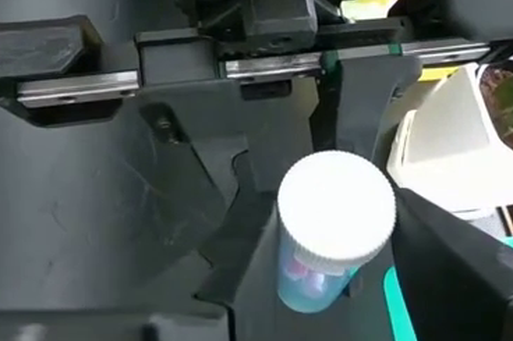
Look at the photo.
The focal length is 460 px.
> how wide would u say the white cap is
about 0.026 meters
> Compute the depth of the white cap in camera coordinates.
about 0.101 meters
